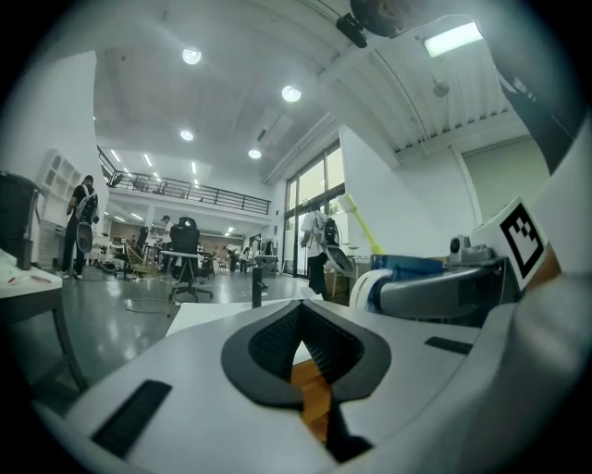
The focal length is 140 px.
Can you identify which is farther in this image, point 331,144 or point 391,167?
point 331,144

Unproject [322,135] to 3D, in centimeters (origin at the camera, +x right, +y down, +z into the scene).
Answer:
(78.0, -315.6, 386.7)

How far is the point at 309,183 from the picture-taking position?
4856 millimetres

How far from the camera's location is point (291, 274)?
5.034m

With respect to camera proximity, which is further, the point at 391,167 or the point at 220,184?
the point at 220,184

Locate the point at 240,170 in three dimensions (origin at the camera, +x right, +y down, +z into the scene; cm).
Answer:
(-279.9, -312.6, 621.6)

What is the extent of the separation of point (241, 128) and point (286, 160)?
84.35 inches

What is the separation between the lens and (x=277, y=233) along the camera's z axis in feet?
18.815

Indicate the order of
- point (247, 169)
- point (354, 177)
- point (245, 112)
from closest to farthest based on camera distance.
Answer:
point (354, 177)
point (245, 112)
point (247, 169)

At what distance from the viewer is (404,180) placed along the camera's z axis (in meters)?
1.946

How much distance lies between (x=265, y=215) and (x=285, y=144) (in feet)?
10.408

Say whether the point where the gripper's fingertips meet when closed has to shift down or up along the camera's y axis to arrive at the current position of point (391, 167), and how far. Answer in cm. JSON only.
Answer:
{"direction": "up", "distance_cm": 124.6}

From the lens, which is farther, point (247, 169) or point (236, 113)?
point (247, 169)

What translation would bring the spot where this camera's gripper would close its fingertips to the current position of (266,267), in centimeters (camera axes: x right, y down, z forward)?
(-113.7, 114.2, 480.5)

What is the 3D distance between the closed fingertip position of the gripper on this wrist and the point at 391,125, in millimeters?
2511

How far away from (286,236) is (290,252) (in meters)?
0.762

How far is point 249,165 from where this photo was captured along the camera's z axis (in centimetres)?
600.4

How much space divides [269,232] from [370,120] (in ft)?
18.456

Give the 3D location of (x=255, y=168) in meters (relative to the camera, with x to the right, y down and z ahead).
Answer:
(-2.036, -3.208, 6.202)

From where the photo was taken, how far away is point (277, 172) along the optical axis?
595.9 cm

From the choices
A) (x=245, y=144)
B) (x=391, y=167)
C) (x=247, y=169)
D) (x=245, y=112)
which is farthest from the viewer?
(x=247, y=169)

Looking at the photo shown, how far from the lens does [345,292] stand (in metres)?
2.508

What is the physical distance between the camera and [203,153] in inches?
193.97

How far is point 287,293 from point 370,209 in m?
2.267

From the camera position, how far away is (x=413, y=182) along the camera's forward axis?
1.829 meters

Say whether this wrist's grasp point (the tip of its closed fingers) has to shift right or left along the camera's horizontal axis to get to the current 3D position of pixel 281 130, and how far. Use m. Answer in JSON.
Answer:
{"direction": "left", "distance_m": 0.573}

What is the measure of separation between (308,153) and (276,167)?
5.460 feet
